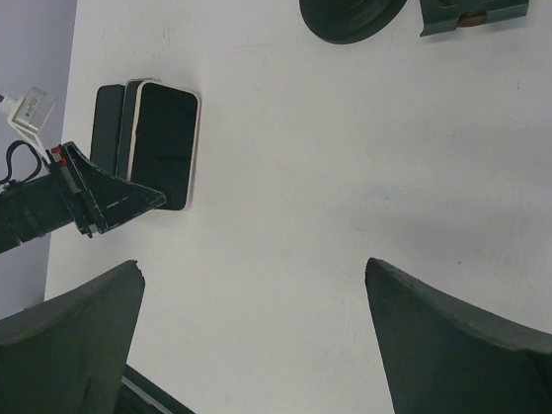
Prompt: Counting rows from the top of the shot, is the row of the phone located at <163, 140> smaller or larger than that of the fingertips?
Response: Smaller.

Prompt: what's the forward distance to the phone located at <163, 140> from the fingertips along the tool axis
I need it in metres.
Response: 0.284 metres.

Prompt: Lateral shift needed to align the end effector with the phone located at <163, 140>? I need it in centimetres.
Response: 11.1 centimetres left.

